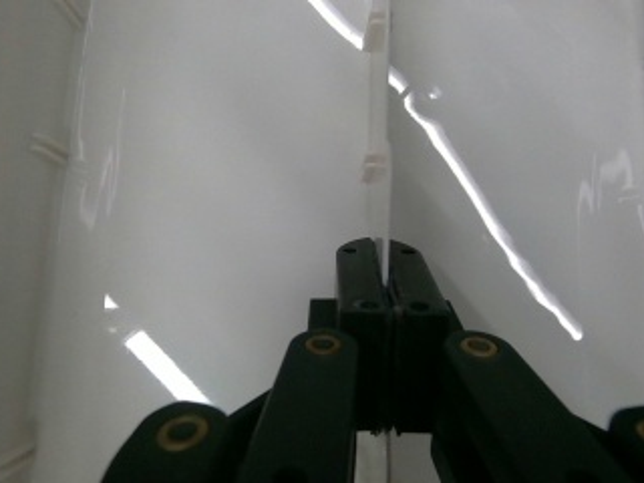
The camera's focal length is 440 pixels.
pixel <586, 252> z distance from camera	17.7 cm
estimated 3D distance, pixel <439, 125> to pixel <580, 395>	12.2 cm
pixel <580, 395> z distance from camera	16.9 cm
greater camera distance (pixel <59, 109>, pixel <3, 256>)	pixel <59, 109>
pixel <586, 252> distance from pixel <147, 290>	17.8 cm
